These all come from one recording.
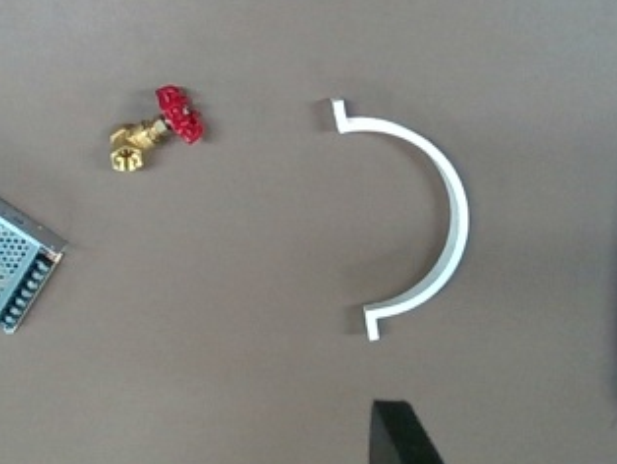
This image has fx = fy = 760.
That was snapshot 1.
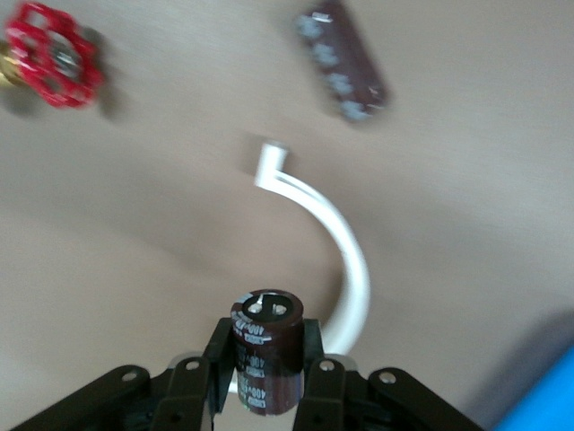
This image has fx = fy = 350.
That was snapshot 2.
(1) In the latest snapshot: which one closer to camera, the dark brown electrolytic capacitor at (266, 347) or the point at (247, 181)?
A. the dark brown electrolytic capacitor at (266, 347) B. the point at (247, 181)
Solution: A
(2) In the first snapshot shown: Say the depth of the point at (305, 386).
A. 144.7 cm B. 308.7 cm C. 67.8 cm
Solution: C
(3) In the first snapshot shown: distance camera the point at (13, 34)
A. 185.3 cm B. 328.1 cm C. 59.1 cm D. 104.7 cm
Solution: C
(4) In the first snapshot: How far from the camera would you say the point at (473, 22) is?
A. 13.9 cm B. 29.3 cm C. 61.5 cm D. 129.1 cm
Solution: C
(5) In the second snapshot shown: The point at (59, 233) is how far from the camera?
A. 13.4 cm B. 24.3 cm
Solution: B
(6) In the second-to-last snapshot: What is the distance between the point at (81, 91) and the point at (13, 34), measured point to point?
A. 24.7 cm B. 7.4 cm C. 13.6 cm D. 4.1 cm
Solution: B
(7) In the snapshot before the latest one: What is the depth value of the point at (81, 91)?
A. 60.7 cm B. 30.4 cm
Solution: A
